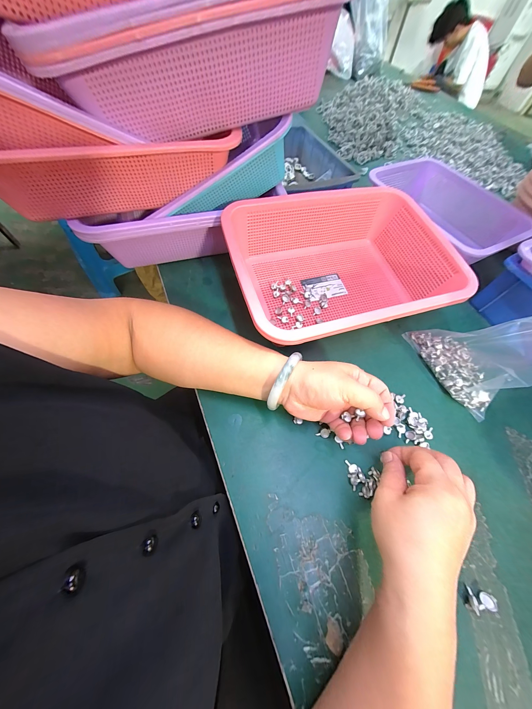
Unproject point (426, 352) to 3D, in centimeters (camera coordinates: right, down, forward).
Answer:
(23.3, -0.3, 33.2)

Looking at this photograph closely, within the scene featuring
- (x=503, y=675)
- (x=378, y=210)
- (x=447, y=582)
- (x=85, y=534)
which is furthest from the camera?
(x=378, y=210)

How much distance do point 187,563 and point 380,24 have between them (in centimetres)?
173.2

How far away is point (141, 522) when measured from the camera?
157 mm

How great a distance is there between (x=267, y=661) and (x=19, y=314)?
0.505m

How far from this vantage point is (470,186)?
1.491 feet

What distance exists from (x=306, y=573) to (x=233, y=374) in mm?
201

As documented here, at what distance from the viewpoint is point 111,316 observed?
0.783ft

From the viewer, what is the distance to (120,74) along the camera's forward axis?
200mm

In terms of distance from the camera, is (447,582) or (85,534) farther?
(447,582)

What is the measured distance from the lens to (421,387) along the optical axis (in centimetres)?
31.2

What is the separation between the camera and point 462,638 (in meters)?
0.197

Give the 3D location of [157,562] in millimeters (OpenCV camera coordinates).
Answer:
(-76, 146, 159)

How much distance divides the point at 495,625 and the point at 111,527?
1.105ft

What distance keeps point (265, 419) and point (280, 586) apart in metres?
0.152

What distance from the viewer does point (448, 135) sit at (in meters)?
0.691

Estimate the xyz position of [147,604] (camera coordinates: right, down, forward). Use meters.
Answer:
(-0.076, 0.160, 0.145)

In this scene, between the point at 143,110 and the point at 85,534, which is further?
the point at 143,110

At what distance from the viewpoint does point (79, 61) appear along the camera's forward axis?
0.178 m

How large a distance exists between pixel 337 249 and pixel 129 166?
317mm

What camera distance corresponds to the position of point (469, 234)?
484mm

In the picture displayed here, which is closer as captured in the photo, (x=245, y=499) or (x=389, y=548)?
(x=389, y=548)

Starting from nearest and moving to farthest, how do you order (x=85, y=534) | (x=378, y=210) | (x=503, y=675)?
(x=85, y=534), (x=503, y=675), (x=378, y=210)
